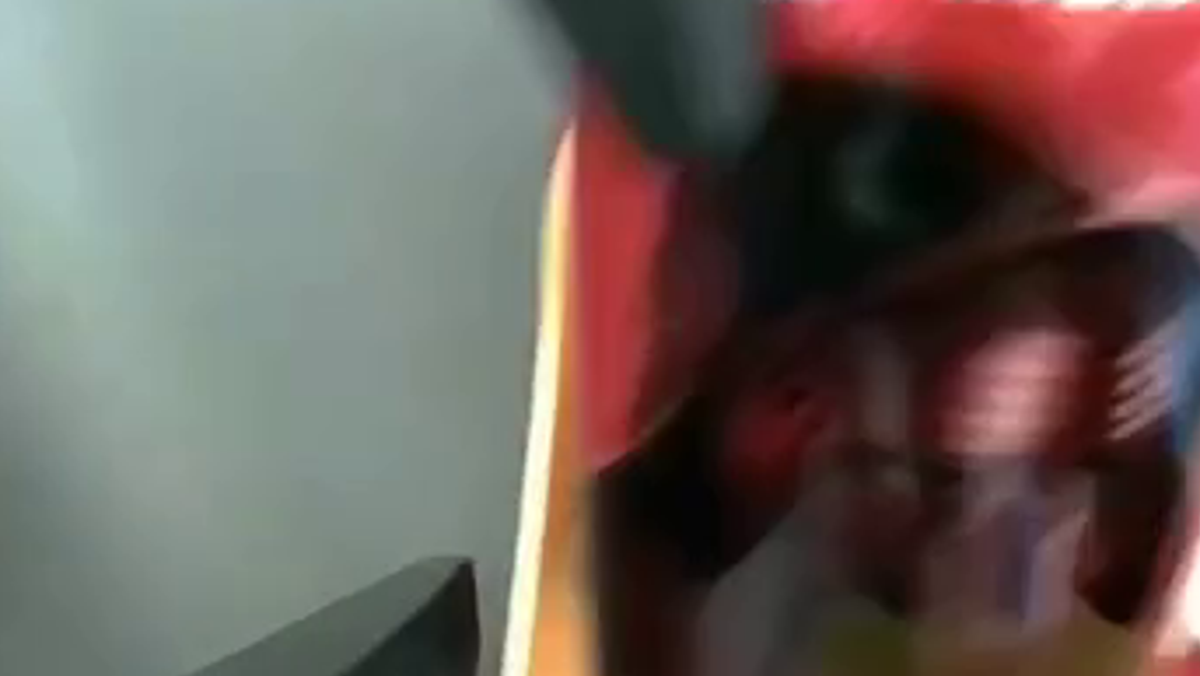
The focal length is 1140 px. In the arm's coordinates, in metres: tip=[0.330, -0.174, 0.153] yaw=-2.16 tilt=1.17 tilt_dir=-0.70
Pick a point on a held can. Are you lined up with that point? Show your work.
Held can: pixel (984, 306)
Spot straight below the gripper: (861, 607)
Offset right in the image ≈ -0.002 m
Offset up in the image ≈ 0.000 m
Image right, in the arm's axes = (cos(yaw), sin(yaw)) = (cos(-2.16), sin(-2.16)) = (-0.556, -0.831)
Image up, in the arm's axes = (-sin(yaw), cos(yaw)) = (0.831, -0.556)
Move = offset right · image right + offset up · image up = -0.002 · (-0.556, -0.831) + 0.000 · (0.831, -0.556) = (0.001, 0.002) m
Goal = tip + move = (0.330, -0.174) + (0.001, 0.002) = (0.331, -0.172) m
Distance to move = √(0.001² + 0.002²) = 0.002 m
Lined up (within 0.02 m)? 0.002 < 0.02, so yes
